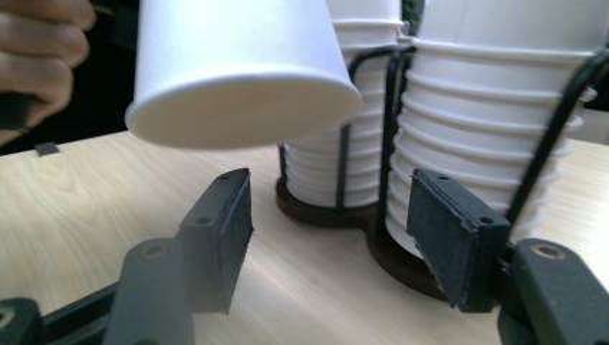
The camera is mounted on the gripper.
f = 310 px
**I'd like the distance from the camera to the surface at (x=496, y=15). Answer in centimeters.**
13.1

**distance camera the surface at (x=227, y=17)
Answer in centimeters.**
9.6

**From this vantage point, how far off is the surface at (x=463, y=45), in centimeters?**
14.1

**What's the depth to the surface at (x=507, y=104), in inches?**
5.4

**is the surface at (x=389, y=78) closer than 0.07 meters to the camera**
No

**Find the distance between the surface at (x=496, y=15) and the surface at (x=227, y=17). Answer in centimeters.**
11.2

